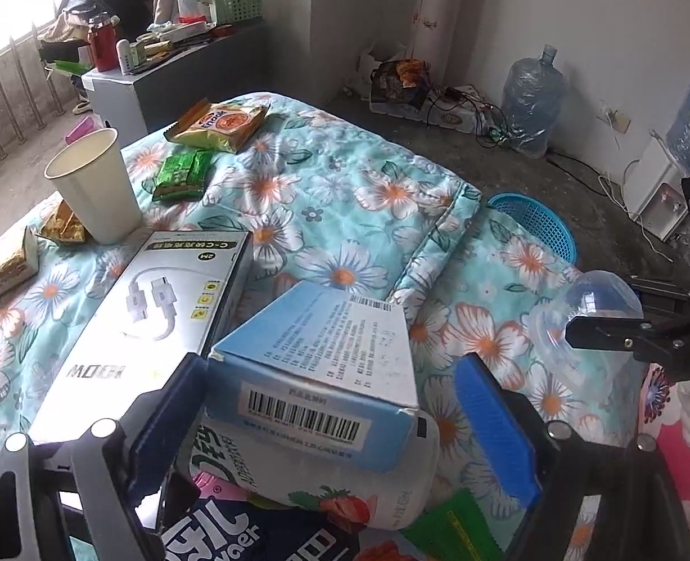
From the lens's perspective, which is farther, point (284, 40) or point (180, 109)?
point (284, 40)

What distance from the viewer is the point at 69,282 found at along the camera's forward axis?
0.719 ft

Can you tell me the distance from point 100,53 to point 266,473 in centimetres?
114.5

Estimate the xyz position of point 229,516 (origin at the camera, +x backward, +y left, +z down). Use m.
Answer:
(-0.143, 0.058, 0.125)

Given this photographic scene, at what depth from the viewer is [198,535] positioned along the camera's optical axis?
13.2cm

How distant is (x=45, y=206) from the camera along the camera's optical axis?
268 millimetres

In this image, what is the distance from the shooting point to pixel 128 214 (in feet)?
0.82

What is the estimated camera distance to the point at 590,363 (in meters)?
0.23

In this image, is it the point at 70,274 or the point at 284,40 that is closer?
the point at 70,274

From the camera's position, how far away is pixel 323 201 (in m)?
0.29

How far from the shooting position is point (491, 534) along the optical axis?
164mm

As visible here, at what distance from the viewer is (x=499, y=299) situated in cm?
26.6

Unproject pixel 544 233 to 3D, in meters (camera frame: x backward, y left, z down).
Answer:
(-0.787, -0.518, -0.116)

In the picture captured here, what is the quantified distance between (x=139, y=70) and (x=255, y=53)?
438 millimetres

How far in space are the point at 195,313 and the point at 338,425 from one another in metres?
0.09

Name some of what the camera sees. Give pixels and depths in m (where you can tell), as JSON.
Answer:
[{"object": "pale blue box", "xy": [327, 357], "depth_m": 0.121}, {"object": "long cable box", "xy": [158, 306]}, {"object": "floral quilt", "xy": [355, 205], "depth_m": 0.296}, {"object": "paper cup", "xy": [94, 185], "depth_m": 0.204}, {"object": "white strawberry-printed bottle", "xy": [355, 497], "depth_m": 0.126}]

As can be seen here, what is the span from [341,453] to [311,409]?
20 mm

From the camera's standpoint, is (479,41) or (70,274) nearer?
(70,274)
